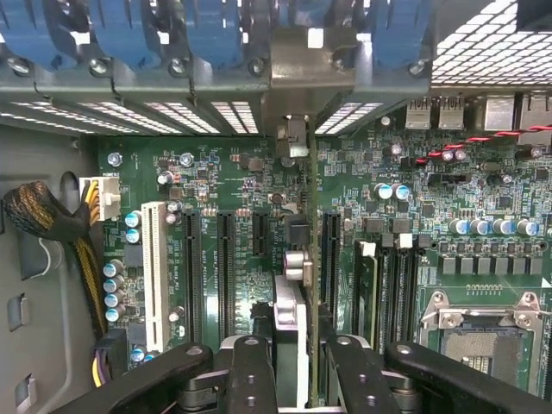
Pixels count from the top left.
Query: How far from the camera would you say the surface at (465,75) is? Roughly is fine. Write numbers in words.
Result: one hundred forty-three millimetres
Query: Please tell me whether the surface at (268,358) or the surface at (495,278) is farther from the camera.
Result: the surface at (495,278)
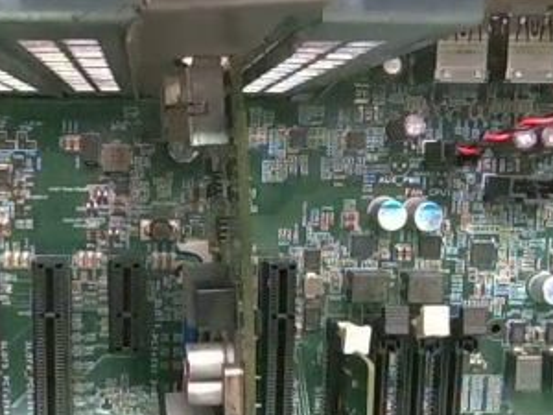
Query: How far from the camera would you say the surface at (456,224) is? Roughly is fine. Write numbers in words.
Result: two hundred ten millimetres
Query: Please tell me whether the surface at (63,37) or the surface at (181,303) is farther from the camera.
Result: the surface at (181,303)
